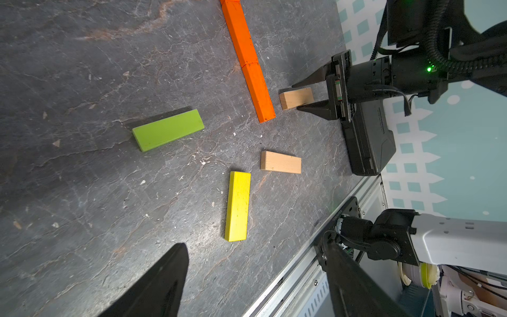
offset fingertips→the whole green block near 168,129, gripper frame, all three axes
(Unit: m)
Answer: 0.100 left / 0.019 up / 0.131 forward
